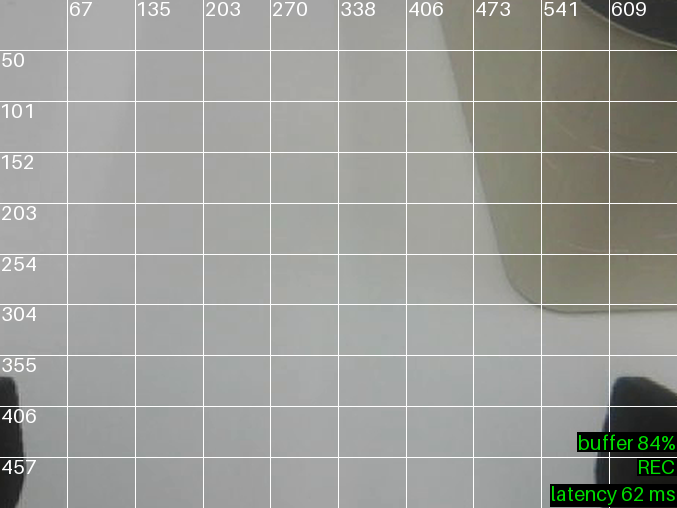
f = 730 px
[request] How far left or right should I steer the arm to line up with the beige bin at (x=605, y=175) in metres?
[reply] Taken left-right from the claw, the beige bin at (x=605, y=175) is located 0.132 metres to the right.
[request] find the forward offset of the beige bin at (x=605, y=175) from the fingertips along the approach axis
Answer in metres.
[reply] Looking down the gripper's axis, the fingertips are behind the beige bin at (x=605, y=175) by 0.206 metres.
